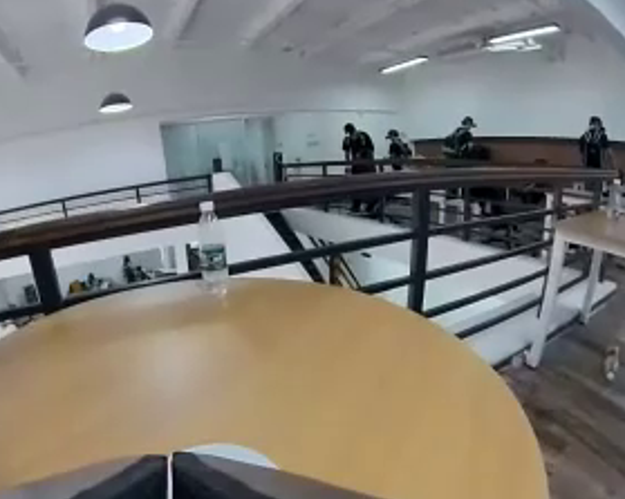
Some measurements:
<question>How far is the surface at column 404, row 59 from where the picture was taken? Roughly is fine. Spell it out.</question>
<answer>Twenty-three feet</answer>
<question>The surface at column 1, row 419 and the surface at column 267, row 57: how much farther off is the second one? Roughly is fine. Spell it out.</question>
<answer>Twenty feet</answer>
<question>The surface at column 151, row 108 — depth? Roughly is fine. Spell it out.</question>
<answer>Eighteen feet</answer>
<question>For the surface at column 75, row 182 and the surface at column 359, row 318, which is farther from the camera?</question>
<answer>The surface at column 75, row 182</answer>
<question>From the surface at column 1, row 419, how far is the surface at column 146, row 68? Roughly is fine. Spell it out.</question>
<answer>Twenty-one feet</answer>
